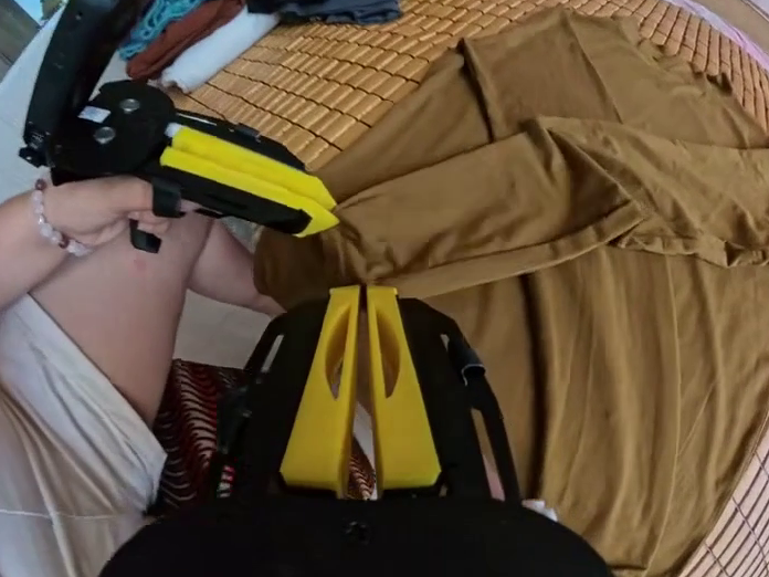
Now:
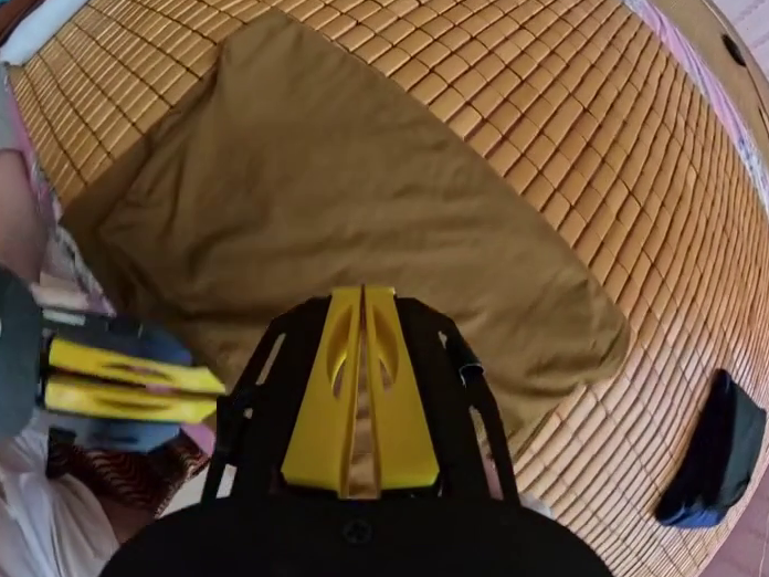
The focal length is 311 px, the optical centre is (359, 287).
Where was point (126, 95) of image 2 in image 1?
[341, 100]
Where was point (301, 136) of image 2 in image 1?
[557, 124]
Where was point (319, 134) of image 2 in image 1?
[572, 123]
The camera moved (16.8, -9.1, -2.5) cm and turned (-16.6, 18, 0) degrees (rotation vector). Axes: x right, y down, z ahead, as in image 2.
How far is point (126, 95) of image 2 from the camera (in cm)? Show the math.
In image 1: (341, 100)
Lens distortion: too large to triangulate
Depth by eye ≈ 27.5 cm
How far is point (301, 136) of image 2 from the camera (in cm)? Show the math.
In image 1: (557, 124)
Lens distortion: too large to triangulate
Depth by eye ≈ 25.8 cm
